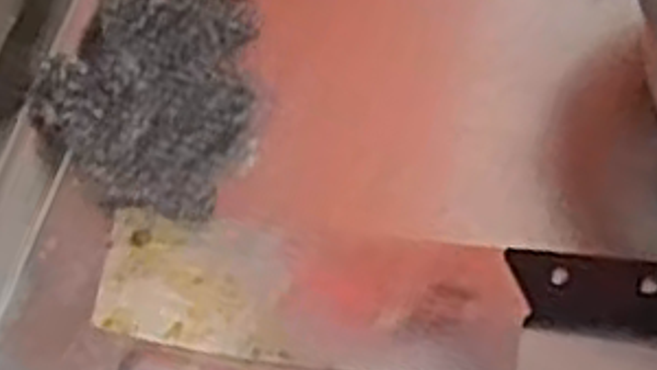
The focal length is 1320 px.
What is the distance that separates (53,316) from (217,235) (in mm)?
86

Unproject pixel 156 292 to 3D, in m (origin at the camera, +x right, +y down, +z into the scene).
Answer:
(-0.081, 0.050, 0.624)

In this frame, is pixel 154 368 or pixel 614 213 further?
pixel 614 213

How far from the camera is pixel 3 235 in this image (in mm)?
630

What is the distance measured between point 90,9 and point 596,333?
0.943ft

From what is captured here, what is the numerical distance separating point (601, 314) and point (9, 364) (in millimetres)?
273

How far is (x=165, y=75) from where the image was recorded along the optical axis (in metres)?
0.632

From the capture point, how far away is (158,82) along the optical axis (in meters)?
0.632

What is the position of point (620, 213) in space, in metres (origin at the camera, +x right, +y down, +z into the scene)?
(0.149, 0.014, 0.674)

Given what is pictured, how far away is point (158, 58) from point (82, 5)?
4.9 centimetres

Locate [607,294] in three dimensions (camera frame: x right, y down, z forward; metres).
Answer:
(0.128, 0.050, 0.610)

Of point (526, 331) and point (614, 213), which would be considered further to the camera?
point (614, 213)

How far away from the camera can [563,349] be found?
609 mm

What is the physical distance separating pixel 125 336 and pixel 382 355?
0.119 metres

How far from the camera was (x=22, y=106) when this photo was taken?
0.643 metres

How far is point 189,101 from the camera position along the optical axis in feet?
2.073

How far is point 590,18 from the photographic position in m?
0.728

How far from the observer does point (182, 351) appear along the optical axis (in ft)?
2.008

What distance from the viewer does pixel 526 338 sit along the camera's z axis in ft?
2.004

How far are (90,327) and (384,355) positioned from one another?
5.39 inches
